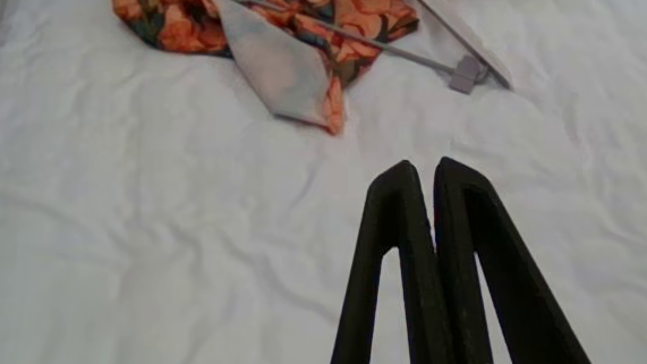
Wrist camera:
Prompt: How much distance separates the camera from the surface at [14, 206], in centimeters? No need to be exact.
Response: In camera coordinates, the surface at [14, 206] has a depth of 76 cm.

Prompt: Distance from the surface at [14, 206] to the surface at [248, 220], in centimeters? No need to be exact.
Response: The estimated distance from the surface at [14, 206] to the surface at [248, 220] is 24 cm.

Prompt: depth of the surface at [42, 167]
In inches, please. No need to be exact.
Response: The distance between the lens and the surface at [42, 167] is 31 in.

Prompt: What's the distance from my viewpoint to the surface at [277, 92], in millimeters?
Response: In camera coordinates, the surface at [277, 92] has a depth of 868 mm.

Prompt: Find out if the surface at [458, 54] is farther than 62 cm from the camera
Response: yes

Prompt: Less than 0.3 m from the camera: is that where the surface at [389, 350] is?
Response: no

